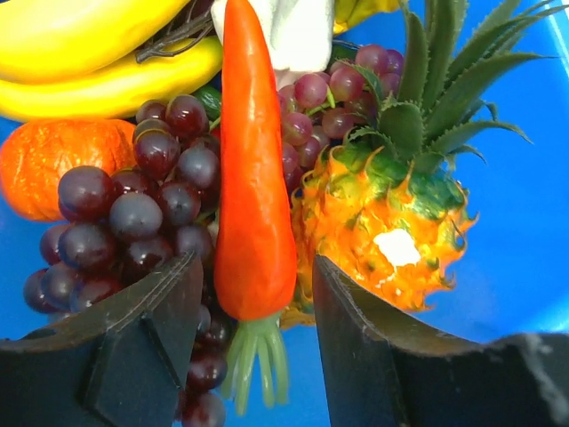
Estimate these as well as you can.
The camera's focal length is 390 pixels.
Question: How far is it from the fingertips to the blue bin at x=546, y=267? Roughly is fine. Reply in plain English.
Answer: The distance separating the blue bin at x=546, y=267 from the fingertips is 0.17 m.

